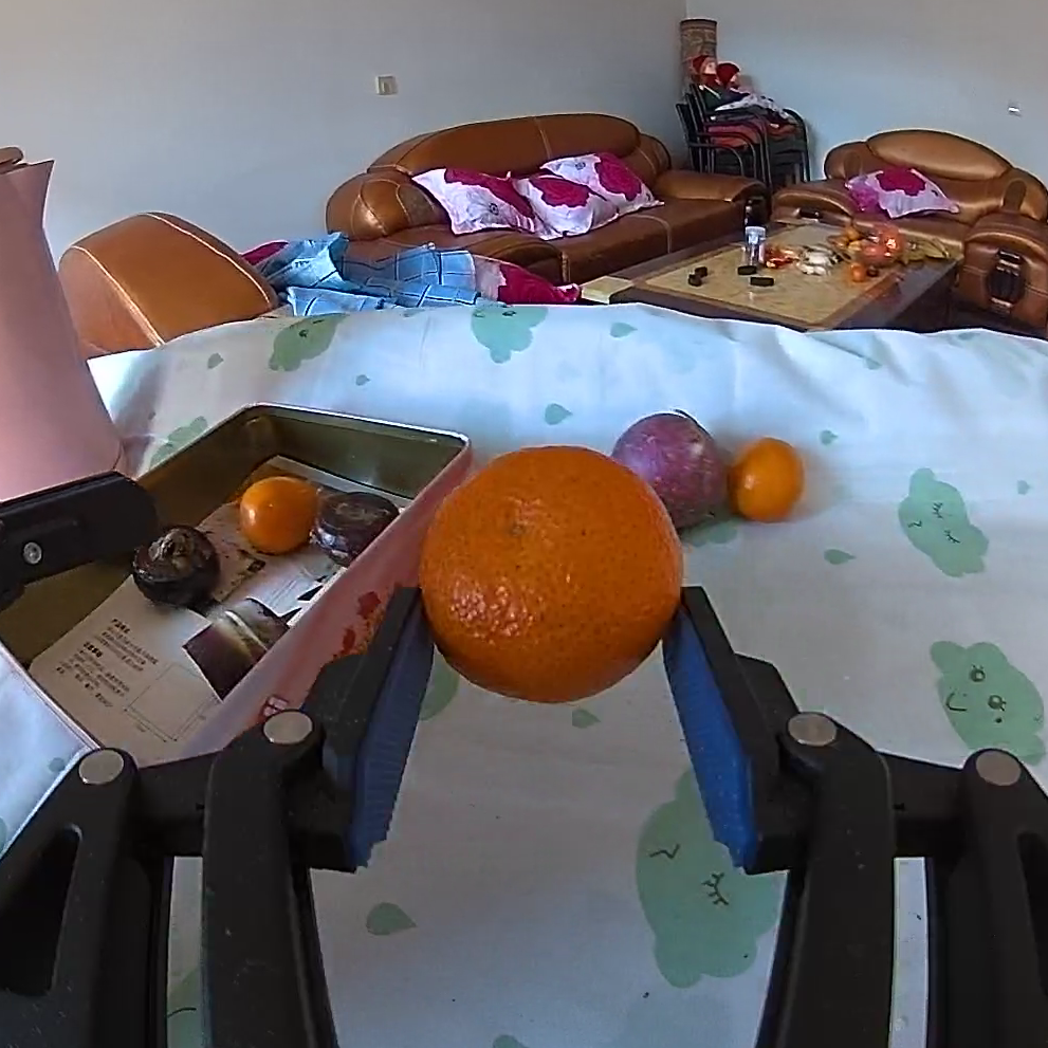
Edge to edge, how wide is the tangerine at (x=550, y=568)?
5cm
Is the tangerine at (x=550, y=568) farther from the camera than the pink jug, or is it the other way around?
The pink jug
